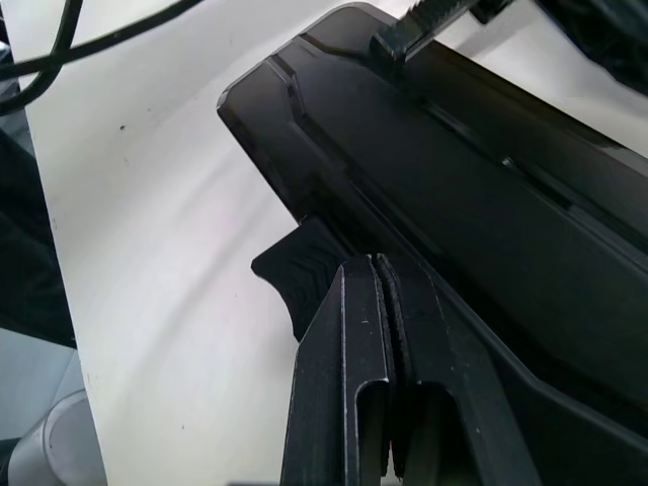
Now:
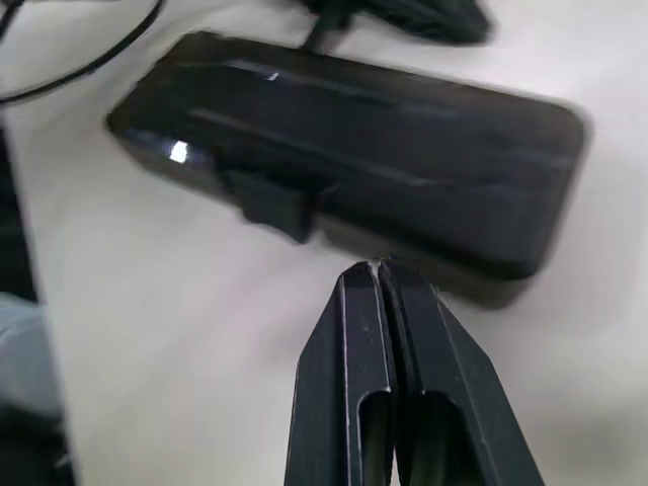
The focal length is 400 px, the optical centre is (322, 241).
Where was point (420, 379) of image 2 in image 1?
on the gripper
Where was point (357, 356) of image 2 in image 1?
on the gripper
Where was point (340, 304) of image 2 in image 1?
on the gripper
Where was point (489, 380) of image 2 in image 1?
on the gripper
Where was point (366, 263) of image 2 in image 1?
on the gripper
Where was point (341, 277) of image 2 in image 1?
on the gripper
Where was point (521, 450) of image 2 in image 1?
on the gripper
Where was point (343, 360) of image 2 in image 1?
on the gripper
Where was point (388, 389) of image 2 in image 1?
on the gripper
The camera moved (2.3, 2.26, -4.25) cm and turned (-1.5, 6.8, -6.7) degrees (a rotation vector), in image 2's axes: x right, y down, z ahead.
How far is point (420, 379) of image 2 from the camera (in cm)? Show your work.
Same point in image 1: it moves with the camera, so can't triangulate
Estimated depth: about 5.9 cm
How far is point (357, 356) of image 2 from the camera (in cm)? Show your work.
Same point in image 1: it moves with the camera, so can't triangulate
Estimated depth: about 6.2 cm
